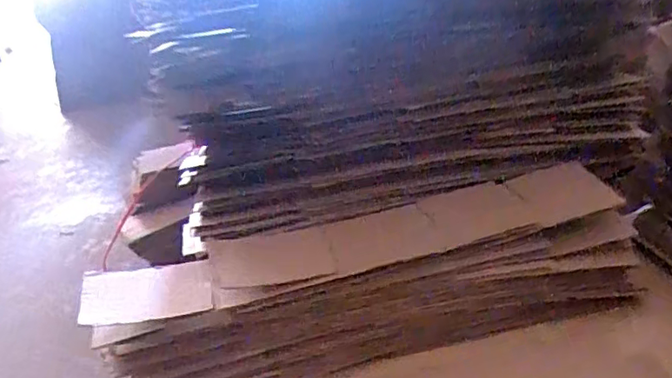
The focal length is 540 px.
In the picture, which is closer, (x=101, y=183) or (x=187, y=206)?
(x=187, y=206)

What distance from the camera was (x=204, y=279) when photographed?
585 mm

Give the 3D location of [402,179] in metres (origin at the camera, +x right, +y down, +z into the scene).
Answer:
(0.093, -0.013, 0.748)

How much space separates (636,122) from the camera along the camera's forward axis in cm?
81.5

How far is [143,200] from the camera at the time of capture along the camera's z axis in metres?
1.19

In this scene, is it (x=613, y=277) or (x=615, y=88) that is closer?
(x=613, y=277)

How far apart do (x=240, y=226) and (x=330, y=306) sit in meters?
0.17

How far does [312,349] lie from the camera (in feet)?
1.94

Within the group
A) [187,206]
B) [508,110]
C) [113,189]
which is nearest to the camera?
[508,110]

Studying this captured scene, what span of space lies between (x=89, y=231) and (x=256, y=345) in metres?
1.58

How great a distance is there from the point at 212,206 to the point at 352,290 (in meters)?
0.24

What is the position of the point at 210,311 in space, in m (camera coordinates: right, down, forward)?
(-0.124, 0.122, 0.545)

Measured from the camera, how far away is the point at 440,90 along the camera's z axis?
679mm

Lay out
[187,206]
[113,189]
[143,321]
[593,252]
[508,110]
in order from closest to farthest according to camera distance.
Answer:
1. [143,321]
2. [593,252]
3. [508,110]
4. [187,206]
5. [113,189]

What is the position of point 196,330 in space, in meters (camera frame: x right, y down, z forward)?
(-0.139, 0.142, 0.548)

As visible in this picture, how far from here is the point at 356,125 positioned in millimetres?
704

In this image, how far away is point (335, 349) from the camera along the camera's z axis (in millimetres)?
600

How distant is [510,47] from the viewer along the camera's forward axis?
71.6 centimetres

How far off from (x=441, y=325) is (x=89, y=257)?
5.267 ft

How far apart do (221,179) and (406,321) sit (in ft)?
1.00

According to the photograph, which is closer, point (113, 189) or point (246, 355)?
point (246, 355)

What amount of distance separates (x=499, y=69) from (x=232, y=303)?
18.57 inches

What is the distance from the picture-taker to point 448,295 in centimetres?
62.7
